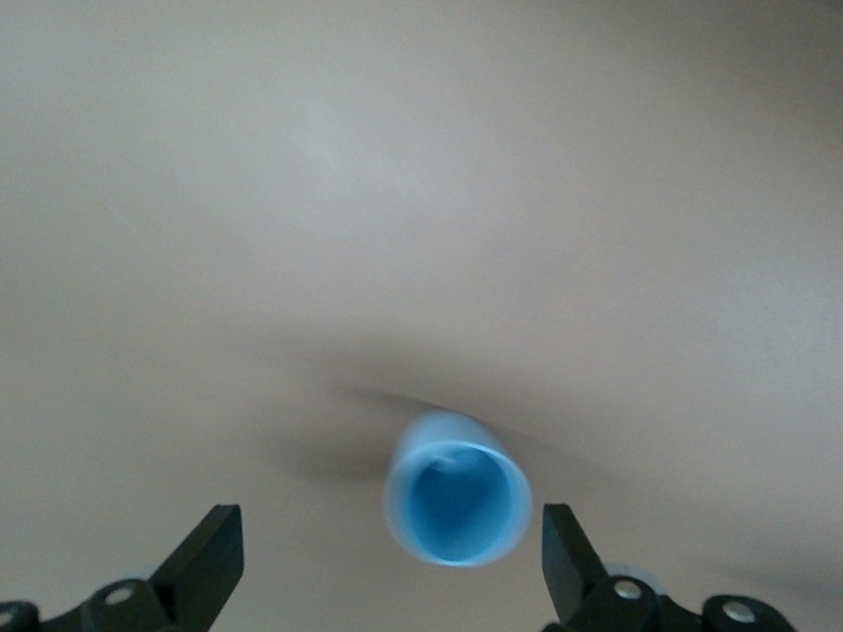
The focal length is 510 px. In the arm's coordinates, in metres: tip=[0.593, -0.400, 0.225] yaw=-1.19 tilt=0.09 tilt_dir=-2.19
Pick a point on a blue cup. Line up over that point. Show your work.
Blue cup: at (457, 499)
Where the gripper would land: (398, 353)
Offset right in the picture: about 0.043 m
Offset up in the picture: about -0.111 m
Picture right, in the arm's axes = (cos(yaw), sin(yaw)) = (cos(-1.19), sin(-1.19)) = (0.372, -0.928)
Picture up, in the arm's axes = (-sin(yaw), cos(yaw)) = (0.928, 0.372)
Move = offset right * picture right + offset up * picture up = 0.043 * (0.372, -0.928) + (-0.111) * (0.928, 0.372) = (-0.087, -0.081) m
Goal = tip + move = (0.593, -0.400) + (-0.087, -0.081) = (0.506, -0.481) m
Distance to move = sqrt((-0.087)^2 + (-0.081)^2) = 0.119 m
Lined up to begin with (within 0.02 m)? 0.119 >= 0.02, so no
